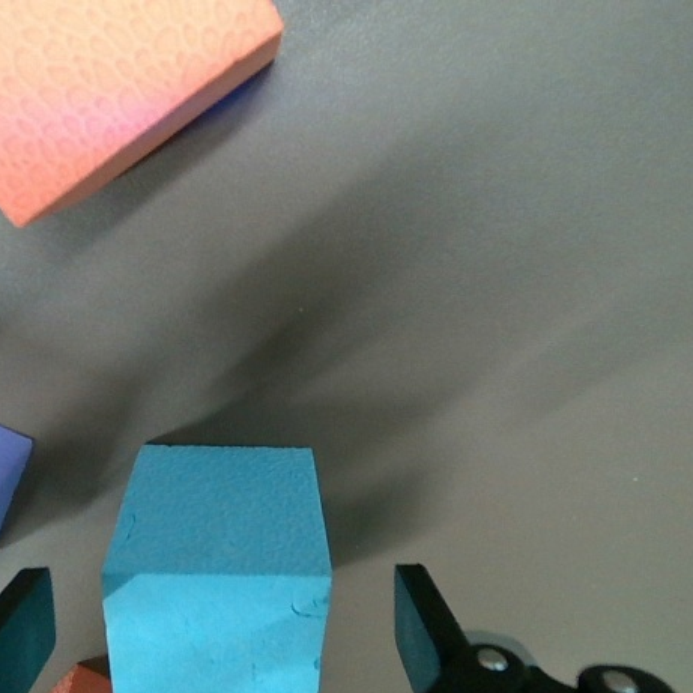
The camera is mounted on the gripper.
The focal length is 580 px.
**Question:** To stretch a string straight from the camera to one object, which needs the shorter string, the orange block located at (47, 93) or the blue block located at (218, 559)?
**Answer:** the orange block

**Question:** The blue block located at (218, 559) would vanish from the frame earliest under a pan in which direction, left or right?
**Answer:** right

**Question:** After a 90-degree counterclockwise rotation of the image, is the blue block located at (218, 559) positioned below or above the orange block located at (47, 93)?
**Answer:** above

